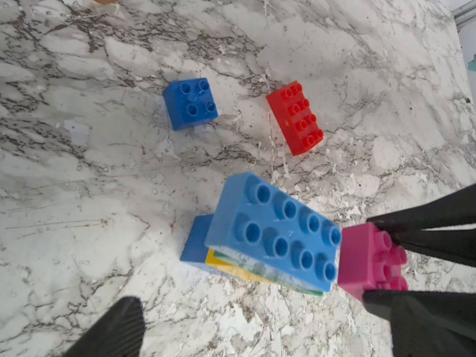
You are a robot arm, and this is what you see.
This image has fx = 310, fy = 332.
The red brick seen at 294,118 lies ahead of the gripper tips, along the gripper axis, by 0.22 m.
The lateral shift required before the jaws line up with the dark-blue brick seen at 191,102 is 0.06 m left.
To be in line with the pink brick seen at 372,261, the fingertips should slide 0.05 m right.
Measured left/right from the fingertips, the red brick seen at 294,118 sits 0.03 m right.
The forward distance from the fingertips along the gripper's axis to the dark-blue brick seen at 191,102 is 0.16 m.
